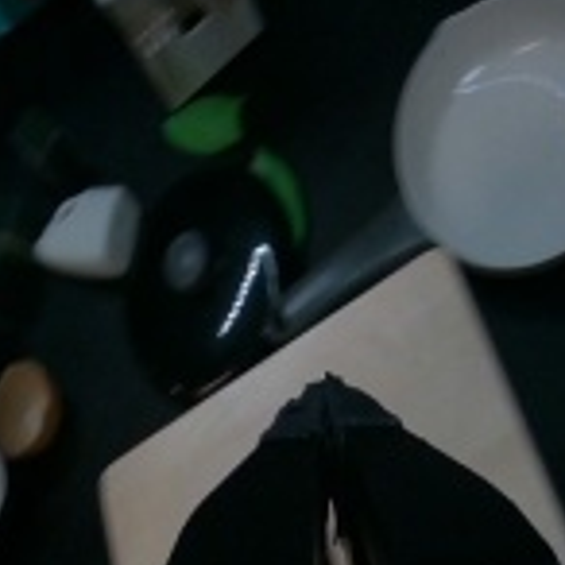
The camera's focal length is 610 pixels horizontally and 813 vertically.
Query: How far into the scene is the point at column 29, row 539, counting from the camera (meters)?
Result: approx. 0.384 meters
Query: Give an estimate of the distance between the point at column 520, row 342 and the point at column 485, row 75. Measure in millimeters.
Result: approx. 117 millimeters
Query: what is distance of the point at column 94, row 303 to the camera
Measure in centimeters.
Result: approx. 41.8 centimeters
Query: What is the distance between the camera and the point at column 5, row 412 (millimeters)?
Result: approx. 389 millimeters
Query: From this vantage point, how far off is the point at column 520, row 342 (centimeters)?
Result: approx. 31.2 centimeters
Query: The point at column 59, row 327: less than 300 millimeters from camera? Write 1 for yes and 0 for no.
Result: 0
